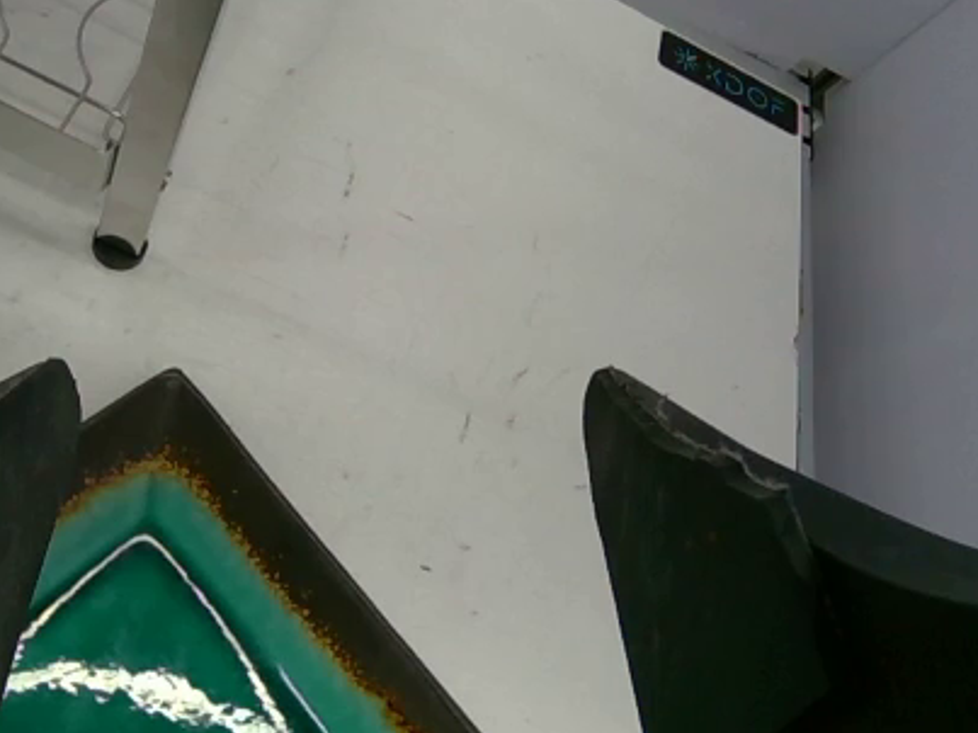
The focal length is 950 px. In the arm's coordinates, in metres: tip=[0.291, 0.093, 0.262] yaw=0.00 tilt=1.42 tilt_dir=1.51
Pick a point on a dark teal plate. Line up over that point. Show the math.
Dark teal plate: pixel (212, 695)
Spot straight below the gripper: (127, 634)
Error right in the image ≈ 0.033 m
Error up in the image ≈ -0.019 m
Image right, in the arm's axes = (cos(yaw), sin(yaw)) = (cos(0.00), sin(0.00)) = (1.000, 0.000)
Image up, in the arm's axes = (-sin(yaw), cos(yaw)) = (0.000, 1.000)
Move = error right × image right + error up × image up = 0.033 × (1.000, 0.000) + (-0.019) × (0.000, 1.000) = (0.033, -0.019) m
Goal = tip + move = (0.291, 0.093) + (0.033, -0.019) = (0.324, 0.074) m
Length of the move = √(0.033² + (-0.019)²) = 0.038 m
Lined up before the move (within 0.02 m)? 0.038 ≥ 0.02, so no
